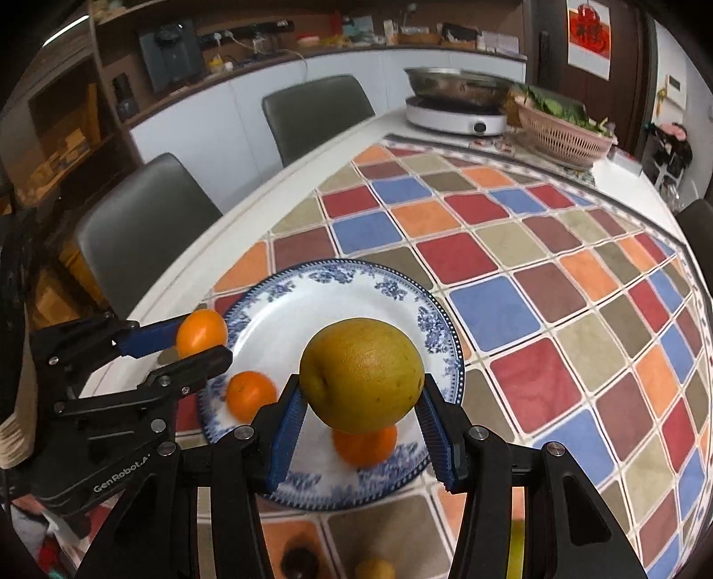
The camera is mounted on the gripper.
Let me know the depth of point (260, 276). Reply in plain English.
Maybe 0.289m.

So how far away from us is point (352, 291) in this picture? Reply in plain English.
It's 0.250m away.

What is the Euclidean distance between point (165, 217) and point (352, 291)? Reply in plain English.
Estimated: 0.630m.

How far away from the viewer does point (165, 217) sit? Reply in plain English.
Its depth is about 0.559m.

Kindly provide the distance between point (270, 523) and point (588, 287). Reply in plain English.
Best guess: 0.369m.

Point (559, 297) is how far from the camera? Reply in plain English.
Roughly 0.224m from the viewpoint.

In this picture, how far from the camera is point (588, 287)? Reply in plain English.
It's 0.225m away.

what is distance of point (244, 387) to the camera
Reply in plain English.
Its depth is about 0.174m.

